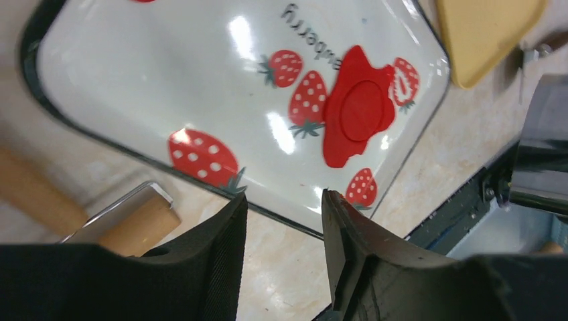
I'm trying to figure out where the rolling pin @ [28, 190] is compared to the tips of the gripper fingers. Can you give me x, y, z in cm? The axes follow the camera: x right, y down, z forward.

(-15.8, -0.1, 2.4)

